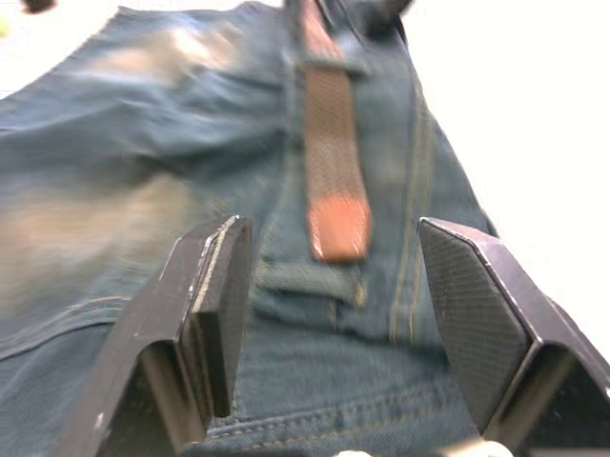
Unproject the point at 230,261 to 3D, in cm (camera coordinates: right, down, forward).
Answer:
(-1.4, 0.7, 7.2)

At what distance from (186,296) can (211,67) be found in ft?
0.887

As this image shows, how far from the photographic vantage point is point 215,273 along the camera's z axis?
2.69 inches

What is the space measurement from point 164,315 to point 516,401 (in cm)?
6.1

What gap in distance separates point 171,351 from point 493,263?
2.37 inches

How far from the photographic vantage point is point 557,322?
0.061 meters

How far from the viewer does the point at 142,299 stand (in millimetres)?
65

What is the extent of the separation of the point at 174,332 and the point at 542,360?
0.059 m

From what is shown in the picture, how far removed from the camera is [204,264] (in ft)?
0.232

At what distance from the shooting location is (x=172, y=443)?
62 millimetres

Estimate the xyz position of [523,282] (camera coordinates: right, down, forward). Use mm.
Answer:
(40, 10, 67)

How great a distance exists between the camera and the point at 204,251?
74mm

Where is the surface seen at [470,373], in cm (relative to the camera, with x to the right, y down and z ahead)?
(3.3, 2.9, 7.4)

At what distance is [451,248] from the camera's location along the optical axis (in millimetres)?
85

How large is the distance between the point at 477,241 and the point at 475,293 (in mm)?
12

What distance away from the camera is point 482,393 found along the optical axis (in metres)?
0.070

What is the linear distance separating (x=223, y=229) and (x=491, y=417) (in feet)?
0.207

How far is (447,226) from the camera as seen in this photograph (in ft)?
0.301
